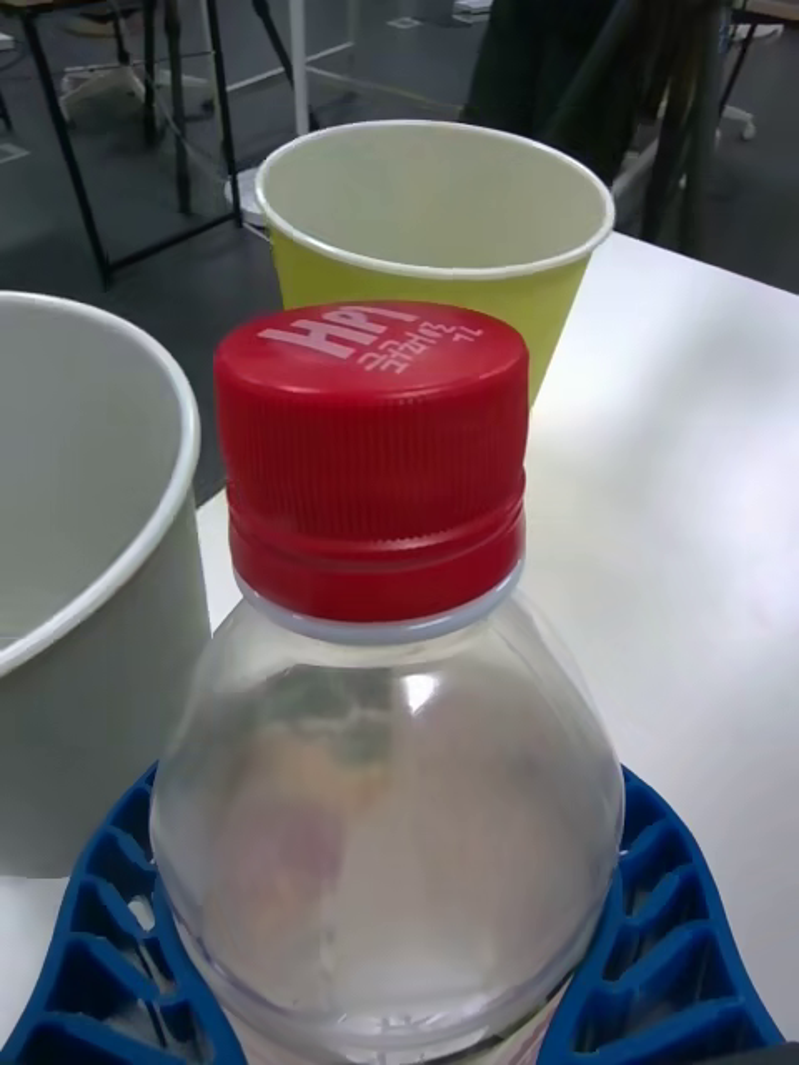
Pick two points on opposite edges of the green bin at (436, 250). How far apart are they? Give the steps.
Real span ≈ 20.0 cm
Edge pixels: (260, 167), (578, 289)
Apparent span = sqrt((578 - 260)^2 + (289 - 167)^2) = 341 px
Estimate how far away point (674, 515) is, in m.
0.53
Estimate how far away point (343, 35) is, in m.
3.59
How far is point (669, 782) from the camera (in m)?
0.39
